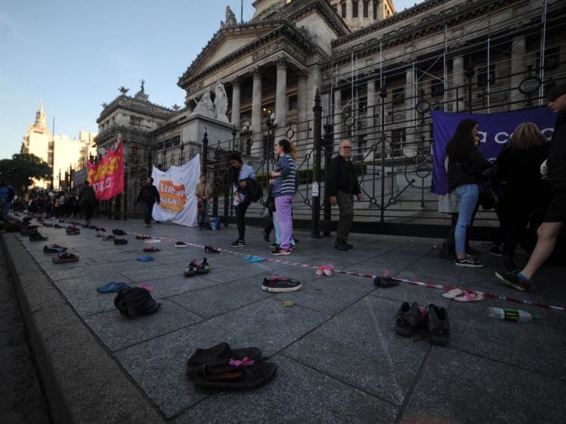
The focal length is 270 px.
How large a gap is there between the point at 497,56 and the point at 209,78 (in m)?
33.3

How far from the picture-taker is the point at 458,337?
1.85 metres

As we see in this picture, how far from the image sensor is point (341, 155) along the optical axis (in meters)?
5.55

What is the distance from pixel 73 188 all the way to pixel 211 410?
1073 inches

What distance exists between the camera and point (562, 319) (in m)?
2.19

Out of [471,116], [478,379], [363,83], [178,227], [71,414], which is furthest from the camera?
[363,83]

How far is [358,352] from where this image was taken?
1.62 meters

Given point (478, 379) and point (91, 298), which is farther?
point (91, 298)

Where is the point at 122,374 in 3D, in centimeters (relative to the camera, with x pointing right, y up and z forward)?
(-80, -81, 129)

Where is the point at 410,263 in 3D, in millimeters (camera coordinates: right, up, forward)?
(1984, -800, 4281)

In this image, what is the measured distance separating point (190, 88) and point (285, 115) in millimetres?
19688

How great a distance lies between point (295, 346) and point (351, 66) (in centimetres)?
3432

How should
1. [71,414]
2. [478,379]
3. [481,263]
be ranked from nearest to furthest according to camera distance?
1. [71,414]
2. [478,379]
3. [481,263]

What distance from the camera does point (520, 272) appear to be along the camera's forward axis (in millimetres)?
2979

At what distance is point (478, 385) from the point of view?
1.34 m

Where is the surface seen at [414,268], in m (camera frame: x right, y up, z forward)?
(1.88, -0.81, 3.91)

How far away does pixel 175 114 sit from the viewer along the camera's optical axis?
51.9m

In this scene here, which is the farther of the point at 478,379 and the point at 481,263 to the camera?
the point at 481,263

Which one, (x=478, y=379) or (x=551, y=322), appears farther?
(x=551, y=322)

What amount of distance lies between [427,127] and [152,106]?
57.7m

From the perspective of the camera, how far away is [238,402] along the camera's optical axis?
117cm

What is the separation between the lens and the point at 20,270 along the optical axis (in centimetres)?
331

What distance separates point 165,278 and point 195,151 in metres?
9.05
